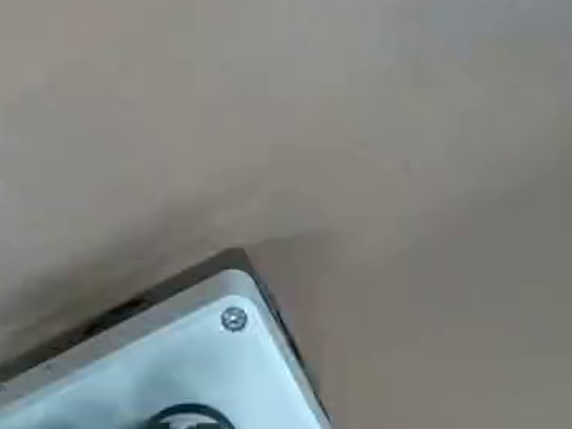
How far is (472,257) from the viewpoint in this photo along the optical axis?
237 mm

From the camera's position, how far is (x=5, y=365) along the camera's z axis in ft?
0.75

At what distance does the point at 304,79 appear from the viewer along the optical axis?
22.3cm

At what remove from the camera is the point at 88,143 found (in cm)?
22.0

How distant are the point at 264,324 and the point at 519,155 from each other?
0.12 metres

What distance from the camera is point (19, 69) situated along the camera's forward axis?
0.21 meters

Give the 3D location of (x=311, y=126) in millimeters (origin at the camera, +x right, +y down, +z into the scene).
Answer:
(9, -32, 226)

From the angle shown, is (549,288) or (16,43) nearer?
(16,43)

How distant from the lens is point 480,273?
0.24m

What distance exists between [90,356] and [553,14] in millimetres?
196

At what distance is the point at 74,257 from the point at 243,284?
8.6 cm

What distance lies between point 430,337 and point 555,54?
113 millimetres

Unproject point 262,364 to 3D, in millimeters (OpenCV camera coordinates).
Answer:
(-7, 41, 164)

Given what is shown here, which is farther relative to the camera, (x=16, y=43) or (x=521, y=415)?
(x=521, y=415)

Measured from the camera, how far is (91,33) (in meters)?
0.21

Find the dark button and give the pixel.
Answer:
(185, 420)

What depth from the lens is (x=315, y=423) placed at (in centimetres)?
16.9
